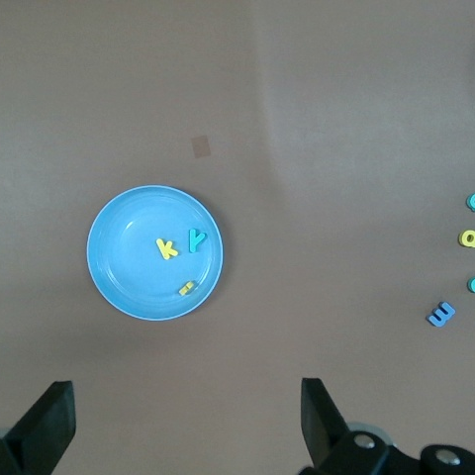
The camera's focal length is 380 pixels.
how far do I still have to push forward to be even with the blue plate seen at (142,282)
(in millimetres) Tell me briefly.
Estimated 411 millimetres.
distance left right from fingers to the blue plate seen at (142,282), in millimetres? Tell me briefly.
98 millimetres left or so.
